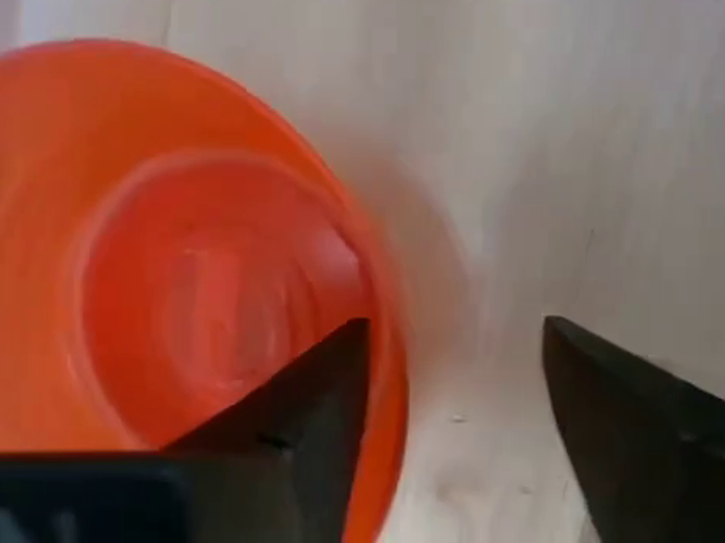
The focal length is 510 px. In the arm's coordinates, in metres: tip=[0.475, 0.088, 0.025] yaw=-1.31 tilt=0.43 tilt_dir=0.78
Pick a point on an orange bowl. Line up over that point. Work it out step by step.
Orange bowl: at (156, 253)
Spot straight below the gripper: (476, 334)
Error right in the picture ≈ -0.086 m
Error up in the picture ≈ 0.021 m
Picture right, in the arm's axes = (cos(yaw), sin(yaw)) = (cos(-1.31), sin(-1.31)) = (0.258, -0.966)
Picture up, in the arm's axes = (-sin(yaw), cos(yaw)) = (0.966, 0.258)
Move = error right × picture right + error up × picture up = -0.086 × (0.258, -0.966) + 0.021 × (0.966, 0.258) = (-0.002, 0.088) m
Target = tip + move = (0.475, 0.088) + (-0.002, 0.088) = (0.473, 0.176) m
Distance to move = √((-0.002)² + 0.088²) = 0.088 m
Lined up before moving (within 0.02 m)? 0.088 ≥ 0.02, so no
